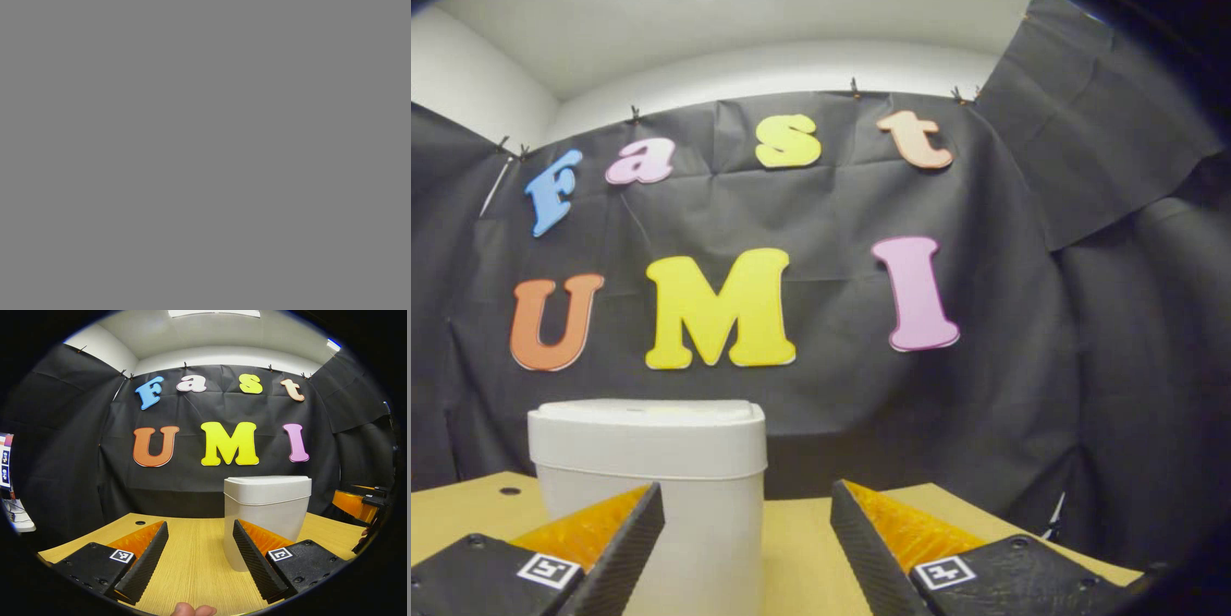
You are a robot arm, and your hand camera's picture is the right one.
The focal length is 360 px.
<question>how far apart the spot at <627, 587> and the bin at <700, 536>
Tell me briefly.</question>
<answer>Just about 17.4 centimetres.</answer>
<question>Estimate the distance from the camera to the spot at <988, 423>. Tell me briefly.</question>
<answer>I'd say 73.0 centimetres.</answer>
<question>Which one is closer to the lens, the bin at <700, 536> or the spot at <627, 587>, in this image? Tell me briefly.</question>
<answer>The spot at <627, 587> is closest.</answer>
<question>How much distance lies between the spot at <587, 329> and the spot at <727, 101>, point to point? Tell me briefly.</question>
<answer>Somewhere around 99.3 centimetres.</answer>
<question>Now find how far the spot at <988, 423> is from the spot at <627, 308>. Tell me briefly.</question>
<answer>It comes to 94.8 centimetres.</answer>
